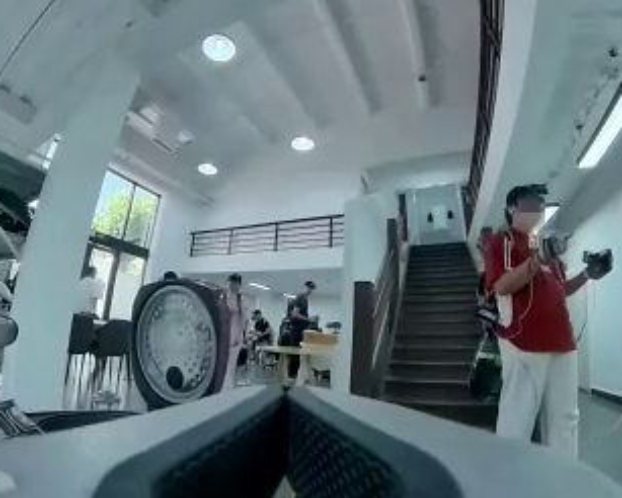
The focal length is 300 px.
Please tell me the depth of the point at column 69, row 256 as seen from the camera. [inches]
48.4 in
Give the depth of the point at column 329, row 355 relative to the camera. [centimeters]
258.4 cm
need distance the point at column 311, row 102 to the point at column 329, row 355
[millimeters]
5622 mm
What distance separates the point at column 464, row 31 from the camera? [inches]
174.5 in
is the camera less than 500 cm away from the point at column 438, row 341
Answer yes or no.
yes
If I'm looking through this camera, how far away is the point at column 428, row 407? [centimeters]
236.2 cm
